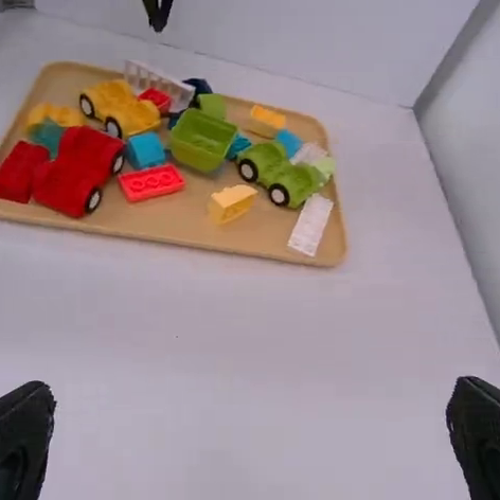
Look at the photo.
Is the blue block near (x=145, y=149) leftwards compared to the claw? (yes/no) Yes.
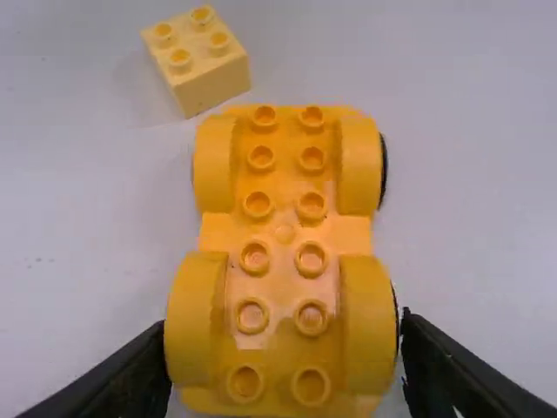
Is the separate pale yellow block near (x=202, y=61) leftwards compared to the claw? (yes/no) Yes.
